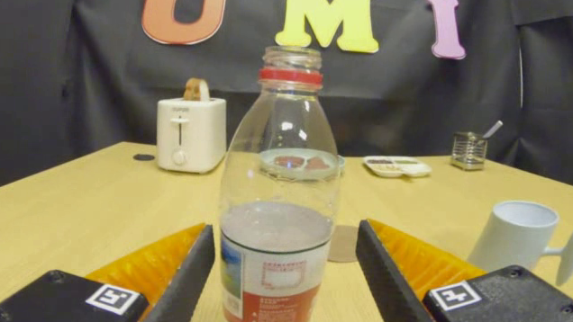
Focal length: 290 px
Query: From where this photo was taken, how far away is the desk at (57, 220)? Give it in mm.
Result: 301 mm
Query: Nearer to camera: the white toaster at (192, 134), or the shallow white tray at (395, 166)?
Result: the white toaster
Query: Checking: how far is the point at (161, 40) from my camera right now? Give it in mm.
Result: 785 mm
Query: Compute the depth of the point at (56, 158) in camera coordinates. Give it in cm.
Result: 76.9 cm
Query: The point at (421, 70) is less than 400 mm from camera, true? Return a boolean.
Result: false
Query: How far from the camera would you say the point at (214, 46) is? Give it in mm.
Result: 806 mm
